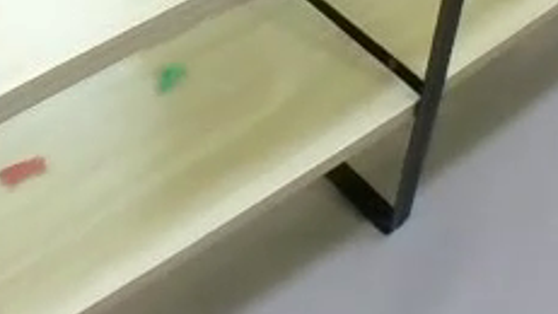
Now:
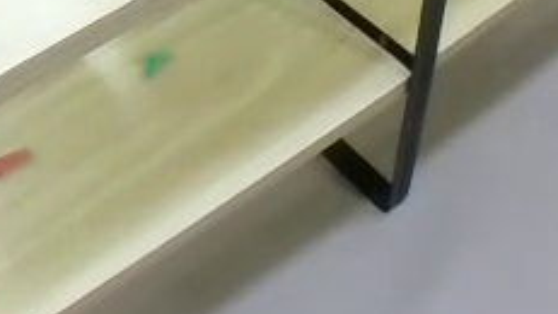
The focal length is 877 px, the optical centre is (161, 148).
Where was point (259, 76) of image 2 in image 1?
[272, 94]
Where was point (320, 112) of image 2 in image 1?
[331, 130]
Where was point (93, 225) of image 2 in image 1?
[106, 234]
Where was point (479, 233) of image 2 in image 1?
[478, 257]
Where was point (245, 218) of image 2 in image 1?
[248, 236]
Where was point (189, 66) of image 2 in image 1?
[204, 82]
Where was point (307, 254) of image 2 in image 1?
[309, 273]
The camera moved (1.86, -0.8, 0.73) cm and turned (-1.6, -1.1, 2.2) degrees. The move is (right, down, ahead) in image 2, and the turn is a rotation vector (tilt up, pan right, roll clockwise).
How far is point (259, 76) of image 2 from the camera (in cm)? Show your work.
Match in image 1: (272, 94)
Lens distortion: small
Corrected for the turn = (272, 94) rotated by (1.6, 1.1, -2.2) degrees = (287, 65)
Parallax in x = 287 − 259 = 28 px
Pixels from centre = 287 − 161 = 126 px
Depth = (focal length × move right − pixels from centre × move ahead) / parallax = (877 × 1.86 − 126 × 0.73) / 28 = (1631.22 − 91.98) / 28 = 1539.24 / 28 = 55.0 cm
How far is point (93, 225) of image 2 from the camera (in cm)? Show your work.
Match in image 1: (106, 234)
Lens distortion: small
Corrected for the turn = (106, 234) rotated by (1.6, 1.1, -2.2) degrees = (126, 211)
Parallax in x = 126 − 93 = 33 px
Pixels from centre = 126 − 161 = -35 px
Depth = (focal length × move right − pixels from centre × move ahead) / parallax = (877 × 1.86 − (-35) × 0.73) / 33 = (1631.22 − (-25.55)) / 33 = 1656.77 / 33 = 50.2 cm
